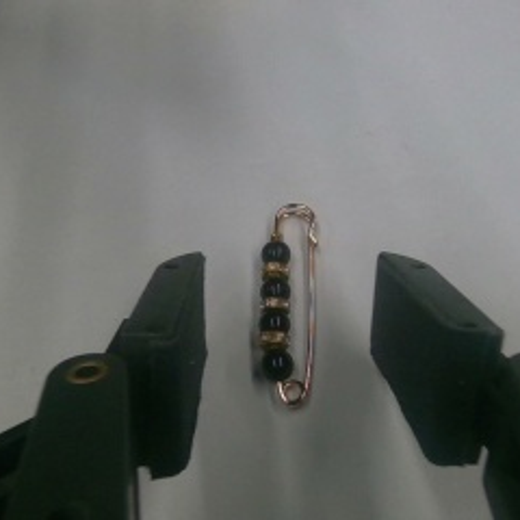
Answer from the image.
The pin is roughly 1.4 centimetres across.
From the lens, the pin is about 11.1 centimetres away.
